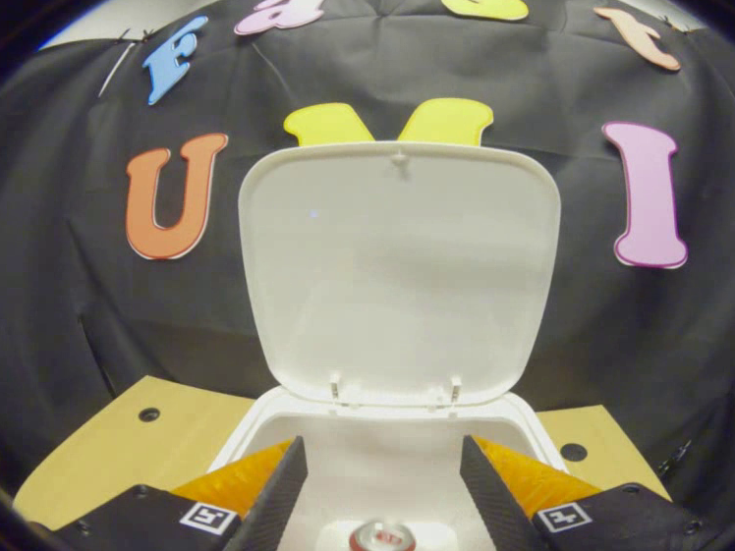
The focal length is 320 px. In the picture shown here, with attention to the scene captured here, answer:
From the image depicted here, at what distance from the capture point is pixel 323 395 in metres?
0.223

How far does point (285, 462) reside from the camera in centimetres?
11.1

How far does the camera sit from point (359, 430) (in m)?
0.210

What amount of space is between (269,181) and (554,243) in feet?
0.584

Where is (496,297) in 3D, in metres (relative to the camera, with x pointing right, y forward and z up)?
(0.081, 0.186, -0.014)

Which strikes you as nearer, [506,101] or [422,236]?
[422,236]

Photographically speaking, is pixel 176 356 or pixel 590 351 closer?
pixel 590 351

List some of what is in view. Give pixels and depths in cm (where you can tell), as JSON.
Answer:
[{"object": "raised lid", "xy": [399, 266], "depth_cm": 18.8}, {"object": "red pop can", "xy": [381, 548]}, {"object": "bin", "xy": [384, 433], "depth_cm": 20.9}]

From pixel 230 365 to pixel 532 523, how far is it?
0.675 meters

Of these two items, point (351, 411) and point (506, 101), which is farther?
point (506, 101)

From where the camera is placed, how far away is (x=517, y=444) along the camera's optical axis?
16.8cm

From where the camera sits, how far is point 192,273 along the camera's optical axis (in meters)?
0.591

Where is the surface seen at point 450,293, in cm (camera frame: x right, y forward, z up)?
(5.1, 18.9, -1.2)

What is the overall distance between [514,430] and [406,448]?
0.087 m

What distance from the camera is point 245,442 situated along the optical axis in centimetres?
16.6

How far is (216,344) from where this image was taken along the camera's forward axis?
1.997ft

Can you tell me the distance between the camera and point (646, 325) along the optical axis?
0.413m

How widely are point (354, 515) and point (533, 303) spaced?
0.312 m
